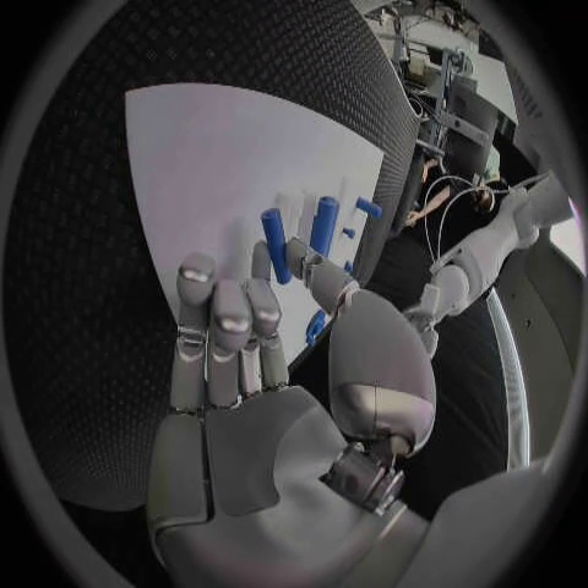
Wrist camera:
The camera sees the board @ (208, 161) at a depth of 0.083 m.
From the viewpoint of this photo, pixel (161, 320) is 0.109 m away.
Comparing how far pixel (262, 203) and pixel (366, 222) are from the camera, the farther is pixel (366, 222).
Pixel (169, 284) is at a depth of 0.100 m.
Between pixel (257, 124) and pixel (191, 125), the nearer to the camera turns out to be pixel (191, 125).
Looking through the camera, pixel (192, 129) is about 0.067 m away.
